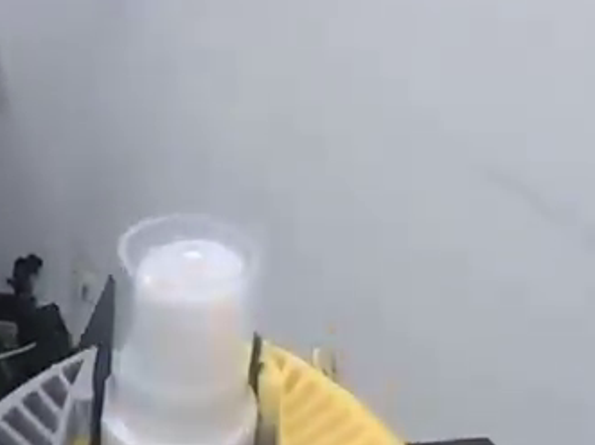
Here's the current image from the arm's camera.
Input: The surface at (590, 289) is how far from the surface at (126, 38)? In feet, please. A rough figure will do. Tell me briefly.
Output: My estimate is 4 feet.
Input: Please tell me the depth of the surface at (135, 72) as seen from the camera. In feet, please. A rough figure will do. Tell me briefly.
Output: Its depth is about 5 feet.
Input: At what distance from the camera does the surface at (590, 289) appear? In feet, please. A rough figure will do. Tell me briefly.
Output: About 3 feet from the camera.
Input: Looking at this photo, what's the depth of the surface at (54, 133)? In feet, please. A rough figure will do. Tell me briefly.
Output: 6 feet from the camera.
Input: Do you think the surface at (421, 397) or the surface at (126, 38) is closer to the camera? Tell me briefly.
Output: The surface at (421, 397) is nearer.
Input: Order the surface at (272, 97) and the surface at (479, 9) by distance to the camera: which is closest? Tell me briefly.
Output: The surface at (479, 9) is nearer.
Input: If you measured straight from the surface at (421, 397) to the surface at (135, 72) with a ruler, what would you get? In feet, please. A rough figure will do. Tell me briefly.
Output: About 3 feet apart.
Input: How far is it from the surface at (479, 9) over to the surface at (54, 133)? In feet, please. A rough figure will do. Tell me briefly.
Output: approx 4 feet
